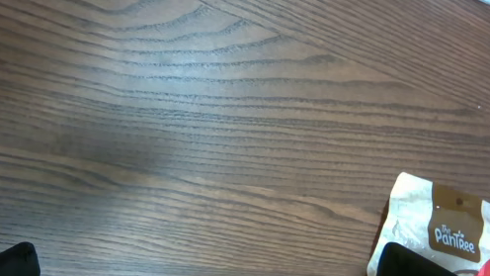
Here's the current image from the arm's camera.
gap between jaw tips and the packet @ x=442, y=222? Around 330 mm.
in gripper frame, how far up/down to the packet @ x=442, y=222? Down: 135 mm.
